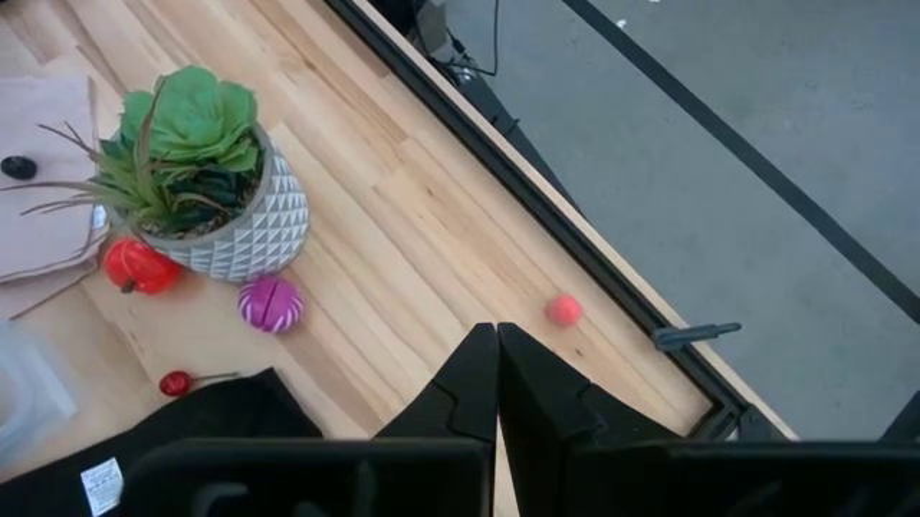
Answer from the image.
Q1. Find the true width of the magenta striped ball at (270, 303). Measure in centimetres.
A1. 5.3

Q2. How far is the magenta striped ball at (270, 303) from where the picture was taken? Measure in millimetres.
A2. 414

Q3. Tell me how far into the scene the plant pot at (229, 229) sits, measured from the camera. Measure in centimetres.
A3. 34.5

